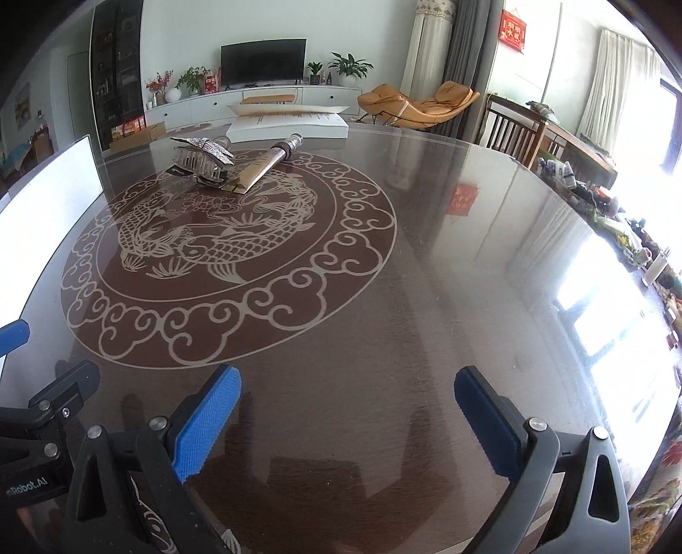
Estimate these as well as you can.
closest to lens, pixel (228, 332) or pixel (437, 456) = Pixel (437, 456).
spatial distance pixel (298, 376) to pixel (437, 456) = 8.5cm.
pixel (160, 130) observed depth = 189.5cm.
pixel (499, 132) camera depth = 168.0cm.
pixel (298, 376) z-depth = 13.3cm.
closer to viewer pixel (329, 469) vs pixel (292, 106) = Pixel (329, 469).
